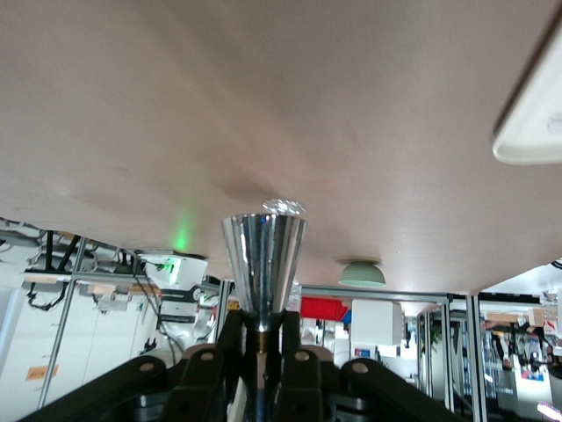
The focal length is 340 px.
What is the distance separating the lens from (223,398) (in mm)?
109

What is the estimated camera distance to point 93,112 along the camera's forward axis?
1.039ft

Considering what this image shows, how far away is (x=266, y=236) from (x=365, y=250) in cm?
69.7

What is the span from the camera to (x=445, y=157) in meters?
0.344

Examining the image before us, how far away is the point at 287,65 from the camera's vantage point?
0.237 meters

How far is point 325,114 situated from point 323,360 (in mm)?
218

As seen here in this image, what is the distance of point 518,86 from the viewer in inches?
9.35

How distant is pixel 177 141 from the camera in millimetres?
360

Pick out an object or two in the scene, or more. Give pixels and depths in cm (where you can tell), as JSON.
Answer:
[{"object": "glass", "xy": [283, 207]}, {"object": "shiny metal cone-shaped cup", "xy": [263, 264], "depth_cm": 14.1}]

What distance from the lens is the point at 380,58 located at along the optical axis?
22.4 centimetres

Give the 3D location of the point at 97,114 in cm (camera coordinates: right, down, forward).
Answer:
(-17.7, -9.5, 32.0)

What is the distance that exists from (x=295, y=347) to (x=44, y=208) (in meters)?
0.737

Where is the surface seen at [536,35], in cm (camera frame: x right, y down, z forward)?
(14.7, -10.4, 19.6)

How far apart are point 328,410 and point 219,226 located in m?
0.613

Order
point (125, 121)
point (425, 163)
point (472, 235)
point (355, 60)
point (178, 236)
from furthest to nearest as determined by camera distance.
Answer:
point (178, 236) > point (472, 235) > point (425, 163) > point (125, 121) > point (355, 60)

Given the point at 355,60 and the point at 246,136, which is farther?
the point at 246,136

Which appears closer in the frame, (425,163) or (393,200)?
(425,163)

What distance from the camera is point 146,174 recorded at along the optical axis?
0.456m
